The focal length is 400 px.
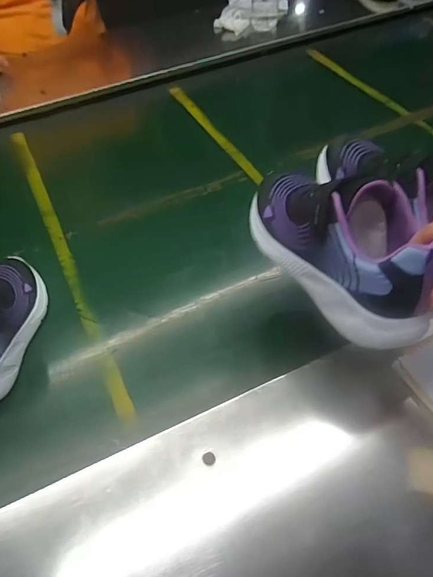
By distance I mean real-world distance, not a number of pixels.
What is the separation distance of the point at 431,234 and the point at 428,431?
0.655 ft

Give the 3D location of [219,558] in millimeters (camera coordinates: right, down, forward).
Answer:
(2, 236, 322)

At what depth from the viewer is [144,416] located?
1.451ft

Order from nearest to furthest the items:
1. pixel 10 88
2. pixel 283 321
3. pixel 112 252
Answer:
pixel 283 321, pixel 112 252, pixel 10 88

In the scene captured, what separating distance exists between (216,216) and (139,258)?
0.521 feet

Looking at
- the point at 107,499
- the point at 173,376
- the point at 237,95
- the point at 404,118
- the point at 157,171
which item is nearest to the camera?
the point at 107,499

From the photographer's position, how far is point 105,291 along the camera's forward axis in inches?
29.34

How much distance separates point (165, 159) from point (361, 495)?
40.73 inches

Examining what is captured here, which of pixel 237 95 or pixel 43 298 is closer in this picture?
pixel 43 298

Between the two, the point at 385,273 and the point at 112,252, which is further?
the point at 112,252

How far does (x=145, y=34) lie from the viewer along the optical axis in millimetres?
1142

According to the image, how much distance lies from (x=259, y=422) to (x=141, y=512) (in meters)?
0.143

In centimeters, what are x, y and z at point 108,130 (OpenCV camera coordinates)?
(-27.6, -39.6, 109.7)

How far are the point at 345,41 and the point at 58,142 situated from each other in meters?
0.779

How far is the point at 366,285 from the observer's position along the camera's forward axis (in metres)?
0.333

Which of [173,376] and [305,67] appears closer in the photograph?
[173,376]

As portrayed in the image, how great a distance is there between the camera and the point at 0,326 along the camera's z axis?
464mm

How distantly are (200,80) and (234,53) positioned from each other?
0.099m

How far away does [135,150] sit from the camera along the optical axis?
114.7cm

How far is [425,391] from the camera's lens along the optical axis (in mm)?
407

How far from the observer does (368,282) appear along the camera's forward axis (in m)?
0.331

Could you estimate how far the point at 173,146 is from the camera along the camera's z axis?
1.169 meters

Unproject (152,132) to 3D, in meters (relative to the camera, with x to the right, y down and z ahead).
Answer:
(-0.169, -0.408, 1.139)
